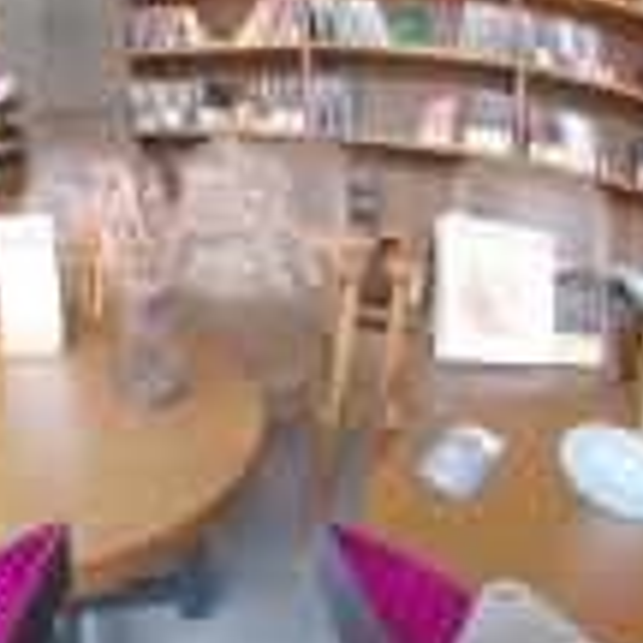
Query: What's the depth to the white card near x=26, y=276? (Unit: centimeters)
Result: 67.0 centimeters
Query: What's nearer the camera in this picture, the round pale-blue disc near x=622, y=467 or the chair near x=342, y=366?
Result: the round pale-blue disc
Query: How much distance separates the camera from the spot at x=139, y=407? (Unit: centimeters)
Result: 59.2 centimeters
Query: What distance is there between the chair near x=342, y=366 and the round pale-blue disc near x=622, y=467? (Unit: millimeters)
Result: 609 millimeters
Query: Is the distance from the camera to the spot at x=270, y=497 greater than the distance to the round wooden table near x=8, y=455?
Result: yes
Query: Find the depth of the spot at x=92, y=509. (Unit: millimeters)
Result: 420 millimeters
